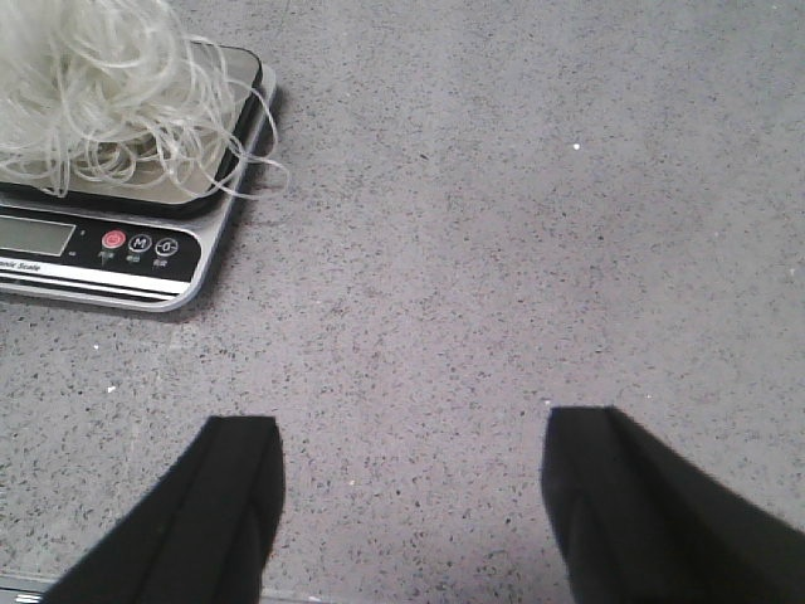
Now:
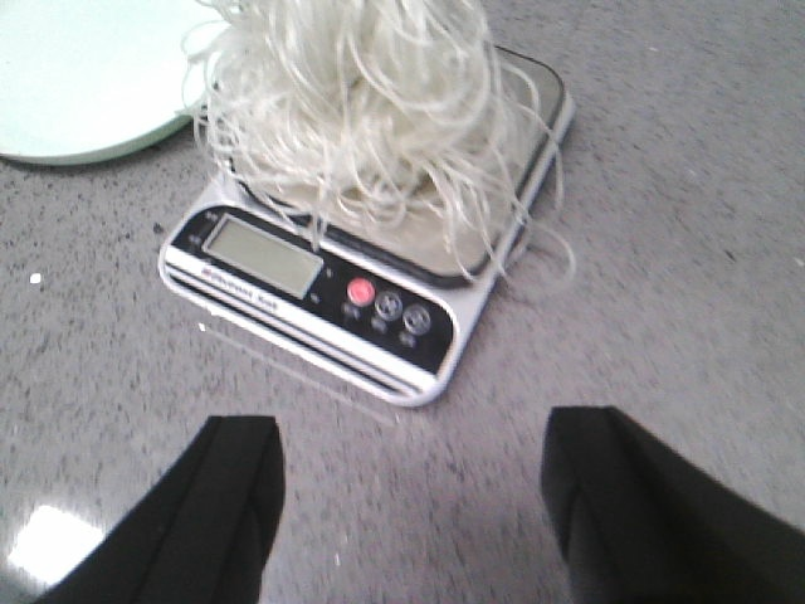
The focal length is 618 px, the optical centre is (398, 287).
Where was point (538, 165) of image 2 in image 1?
[255, 121]
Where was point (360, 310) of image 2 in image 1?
[115, 252]
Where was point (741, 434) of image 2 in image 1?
[449, 270]
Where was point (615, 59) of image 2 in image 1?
[315, 46]
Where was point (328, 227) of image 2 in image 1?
[69, 192]
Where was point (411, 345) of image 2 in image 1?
[164, 265]
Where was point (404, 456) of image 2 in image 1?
[180, 355]
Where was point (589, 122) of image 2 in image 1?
[300, 92]
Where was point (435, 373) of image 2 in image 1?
[190, 280]
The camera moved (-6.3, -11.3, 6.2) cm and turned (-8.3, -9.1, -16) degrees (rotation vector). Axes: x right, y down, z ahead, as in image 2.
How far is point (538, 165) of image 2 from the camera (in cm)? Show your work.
Match in image 1: (255, 121)
Lens distortion: small
Corrected for the turn = (255, 121) rotated by (8.3, 9.1, 16) degrees = (415, 4)
Disparity in y = 4 − 165 = -161 px
Pixels from centre = 4 − 287 = -283 px
Depth = (focal length × move down − pixels from centre × move ahead) ÷ disparity = (618 × (-11.3) − (-283) × 6.2) ÷ (-161) = (-6983.4 − (-1754.6)) ÷ (-161) = -5228.8 ÷ (-161) = 32.5 cm
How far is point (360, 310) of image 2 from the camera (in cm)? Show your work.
Match in image 1: (115, 252)
Lens distortion: small
Corrected for the turn = (115, 252) rotated by (8.3, 9.1, 16) degrees = (252, 104)
Disparity in y = 104 − 310 = -206 px
Pixels from centre = 104 − 287 = -183 px
Depth = (focal length × move down − pixels from centre × move ahead) ÷ disparity = (618 × (-11.3) − (-183) × 6.2) ÷ (-206) = (-6983.4 − (-1134.6)) ÷ (-206) = -5848.8 ÷ (-206) = 28.4 cm
